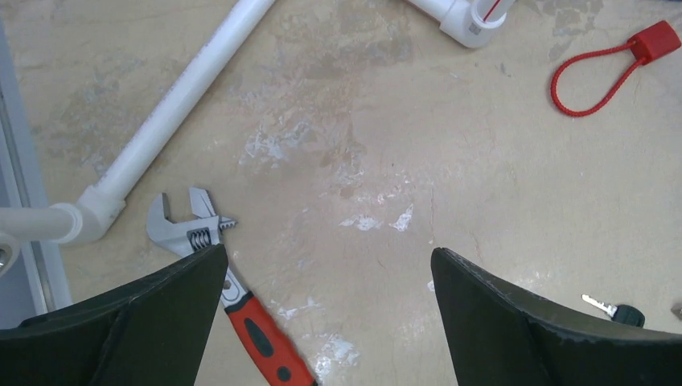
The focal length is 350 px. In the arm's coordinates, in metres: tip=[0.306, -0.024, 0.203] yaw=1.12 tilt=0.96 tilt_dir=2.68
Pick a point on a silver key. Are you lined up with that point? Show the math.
Silver key: pixel (610, 309)
Where the gripper would land if lowered vertically: (332, 244)
Error right in the image ≈ 0.280 m
Error up in the image ≈ -0.064 m
Image right, in the arm's axes = (cos(yaw), sin(yaw)) = (cos(1.12), sin(1.12)) = (0.436, 0.900)
Image up, in the arm's axes = (-sin(yaw), cos(yaw)) = (-0.900, 0.436)
Move = error right · image right + error up · image up = 0.280 · (0.436, 0.900) + (-0.064) · (-0.900, 0.436) = (0.180, 0.224) m
Goal = tip + move = (0.306, -0.024) + (0.180, 0.224) = (0.486, 0.200) m
Length of the move = √(0.180² + 0.224²) = 0.287 m
Lined up (within 0.02 m)? 0.287 ≥ 0.02, so no
